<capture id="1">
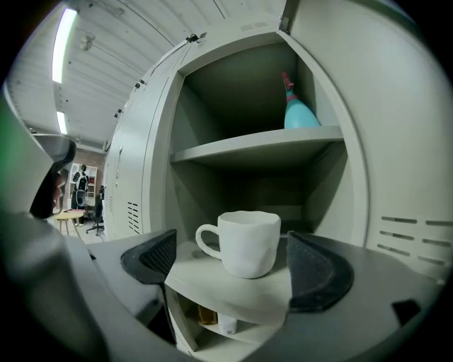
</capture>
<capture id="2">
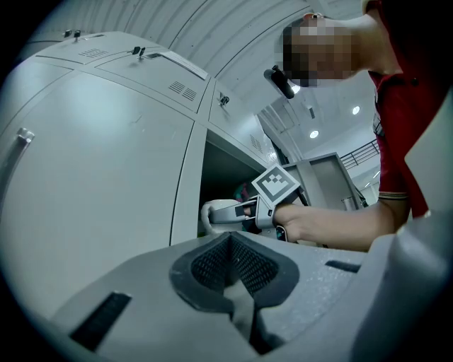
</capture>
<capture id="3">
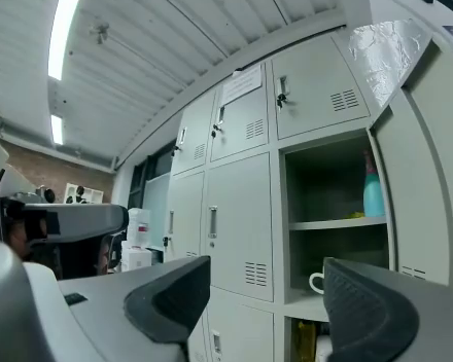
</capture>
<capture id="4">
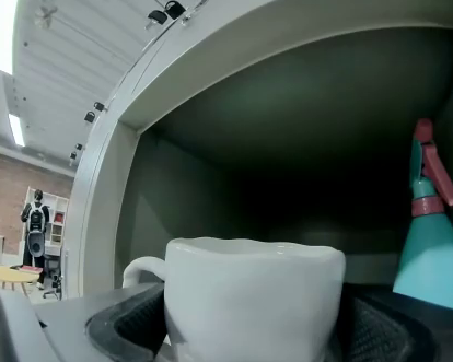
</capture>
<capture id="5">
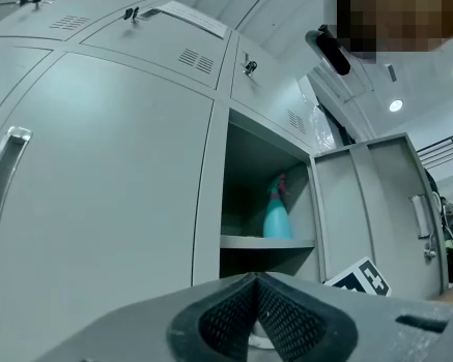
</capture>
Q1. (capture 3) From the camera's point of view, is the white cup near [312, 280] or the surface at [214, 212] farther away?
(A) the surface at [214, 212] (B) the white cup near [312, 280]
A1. (A) the surface at [214, 212]

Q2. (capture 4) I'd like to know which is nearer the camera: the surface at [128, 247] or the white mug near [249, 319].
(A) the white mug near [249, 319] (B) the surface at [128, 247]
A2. (A) the white mug near [249, 319]

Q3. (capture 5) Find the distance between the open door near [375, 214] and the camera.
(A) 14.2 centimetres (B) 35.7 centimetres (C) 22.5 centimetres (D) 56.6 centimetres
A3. (C) 22.5 centimetres

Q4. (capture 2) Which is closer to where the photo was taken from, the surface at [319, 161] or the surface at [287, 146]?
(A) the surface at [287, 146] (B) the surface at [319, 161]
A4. (B) the surface at [319, 161]

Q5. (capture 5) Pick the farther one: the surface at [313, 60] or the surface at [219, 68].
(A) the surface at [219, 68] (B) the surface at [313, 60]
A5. (B) the surface at [313, 60]

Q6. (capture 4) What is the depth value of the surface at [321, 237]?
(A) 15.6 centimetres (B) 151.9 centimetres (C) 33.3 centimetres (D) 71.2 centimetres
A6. (C) 33.3 centimetres

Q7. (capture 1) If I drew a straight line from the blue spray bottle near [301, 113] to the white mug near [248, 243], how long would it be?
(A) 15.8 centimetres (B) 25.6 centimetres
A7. (B) 25.6 centimetres

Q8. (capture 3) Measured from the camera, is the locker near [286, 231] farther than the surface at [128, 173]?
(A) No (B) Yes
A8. (A) No

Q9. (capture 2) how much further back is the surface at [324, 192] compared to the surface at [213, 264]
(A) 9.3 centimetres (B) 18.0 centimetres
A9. (B) 18.0 centimetres

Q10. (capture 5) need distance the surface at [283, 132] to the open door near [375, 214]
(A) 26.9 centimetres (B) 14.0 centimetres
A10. (A) 26.9 centimetres

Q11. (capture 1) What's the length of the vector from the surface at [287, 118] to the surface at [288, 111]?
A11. 1.4 centimetres

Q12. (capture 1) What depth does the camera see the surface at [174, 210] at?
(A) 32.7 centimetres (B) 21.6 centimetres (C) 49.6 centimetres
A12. (B) 21.6 centimetres

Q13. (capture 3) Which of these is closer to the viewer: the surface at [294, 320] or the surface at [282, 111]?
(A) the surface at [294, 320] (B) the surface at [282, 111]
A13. (A) the surface at [294, 320]

